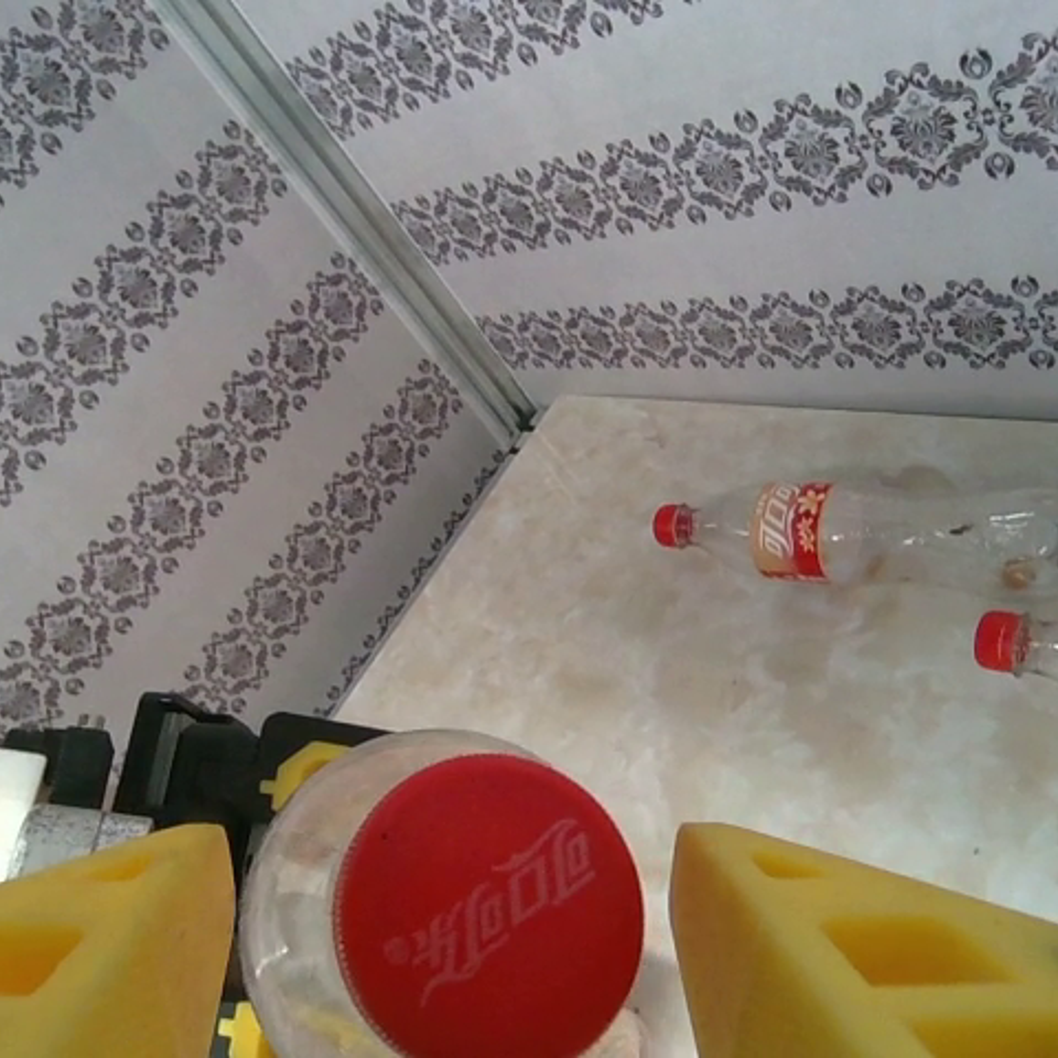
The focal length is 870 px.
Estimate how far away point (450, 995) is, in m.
0.08
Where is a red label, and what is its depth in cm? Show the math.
Pixel: (785, 527)
Edges: (786, 578), (791, 483)
Apparent size = √((791 − 786)² + (578 − 483)²) = 95 px
Real size ≈ 5.8 cm
Depth = focal length × real size / apparent size = 870 × 5.8 / 95 = 53.1 cm
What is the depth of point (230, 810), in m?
0.23
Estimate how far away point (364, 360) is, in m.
0.80
